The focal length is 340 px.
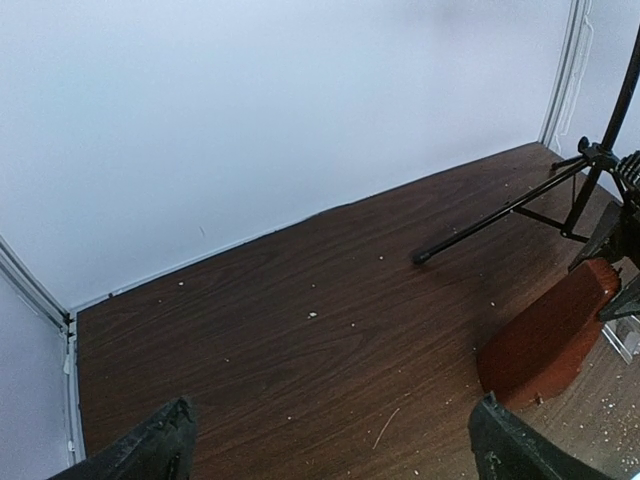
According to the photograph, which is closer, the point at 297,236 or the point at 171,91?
the point at 171,91

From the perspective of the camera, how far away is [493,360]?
1.115 ft

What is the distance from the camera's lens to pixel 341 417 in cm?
34.2

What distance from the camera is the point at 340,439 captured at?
32.4cm

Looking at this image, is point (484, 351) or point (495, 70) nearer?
point (484, 351)

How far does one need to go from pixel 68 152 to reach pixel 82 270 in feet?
0.65

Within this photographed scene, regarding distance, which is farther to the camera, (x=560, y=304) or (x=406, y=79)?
(x=406, y=79)

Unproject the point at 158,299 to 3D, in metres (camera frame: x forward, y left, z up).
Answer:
(0.462, 0.260, -0.075)

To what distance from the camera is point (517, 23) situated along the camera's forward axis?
1.603ft

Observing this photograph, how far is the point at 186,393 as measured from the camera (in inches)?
14.28

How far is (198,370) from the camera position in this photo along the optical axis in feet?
1.26

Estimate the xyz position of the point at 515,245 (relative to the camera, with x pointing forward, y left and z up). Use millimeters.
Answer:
(503, -311, 7)

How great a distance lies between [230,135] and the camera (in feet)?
1.40

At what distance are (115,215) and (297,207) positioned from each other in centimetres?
29.3

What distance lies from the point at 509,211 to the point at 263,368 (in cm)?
38.8

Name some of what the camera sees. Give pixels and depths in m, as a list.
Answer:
- metronome (545, 340): 0.268 m

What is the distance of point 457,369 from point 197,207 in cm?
42.2

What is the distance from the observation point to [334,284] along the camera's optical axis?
0.47 metres
